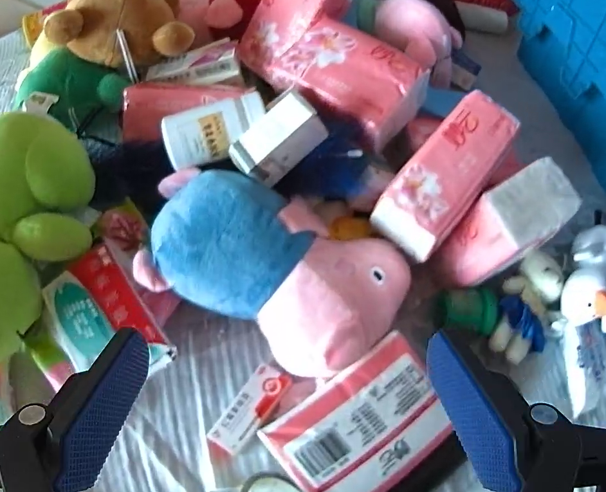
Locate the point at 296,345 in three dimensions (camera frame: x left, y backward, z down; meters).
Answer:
(0.004, -0.243, 0.062)

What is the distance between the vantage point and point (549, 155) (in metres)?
0.43

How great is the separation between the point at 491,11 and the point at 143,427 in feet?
2.38

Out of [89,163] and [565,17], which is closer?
[89,163]

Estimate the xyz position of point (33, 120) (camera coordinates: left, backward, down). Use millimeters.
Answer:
(205, -242, -93)

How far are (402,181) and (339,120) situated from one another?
85 millimetres

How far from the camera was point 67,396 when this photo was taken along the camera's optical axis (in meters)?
0.08

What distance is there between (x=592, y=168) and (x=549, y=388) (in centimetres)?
30.1

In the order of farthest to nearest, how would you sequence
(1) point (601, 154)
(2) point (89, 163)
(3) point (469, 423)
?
(1) point (601, 154), (2) point (89, 163), (3) point (469, 423)

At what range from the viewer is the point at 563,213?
24.3 centimetres

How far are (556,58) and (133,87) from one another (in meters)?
0.50

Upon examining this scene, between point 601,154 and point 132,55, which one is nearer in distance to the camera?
point 132,55

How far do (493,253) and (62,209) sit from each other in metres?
0.32

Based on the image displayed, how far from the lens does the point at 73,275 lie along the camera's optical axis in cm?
26.4

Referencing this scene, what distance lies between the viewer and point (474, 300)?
0.958 ft

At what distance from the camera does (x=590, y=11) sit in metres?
0.30

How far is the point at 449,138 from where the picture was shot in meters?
0.24

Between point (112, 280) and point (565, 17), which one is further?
point (565, 17)

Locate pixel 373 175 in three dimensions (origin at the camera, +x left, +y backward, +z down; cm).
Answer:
(-5.4, -30.1, -5.4)

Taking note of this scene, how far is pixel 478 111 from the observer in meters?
0.25

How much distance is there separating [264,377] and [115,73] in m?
0.31

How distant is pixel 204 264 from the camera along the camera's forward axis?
244 millimetres

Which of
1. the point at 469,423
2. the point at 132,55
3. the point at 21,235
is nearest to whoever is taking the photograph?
the point at 469,423
